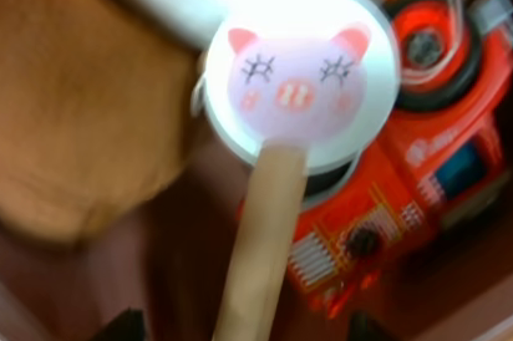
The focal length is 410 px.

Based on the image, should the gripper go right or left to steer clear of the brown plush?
right

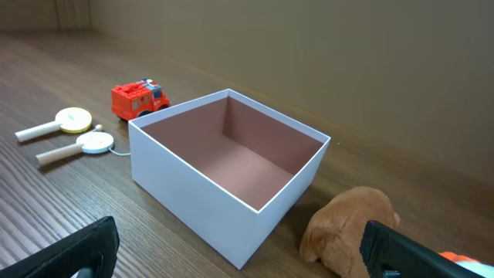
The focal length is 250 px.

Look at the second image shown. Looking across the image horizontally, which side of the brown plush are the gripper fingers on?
left

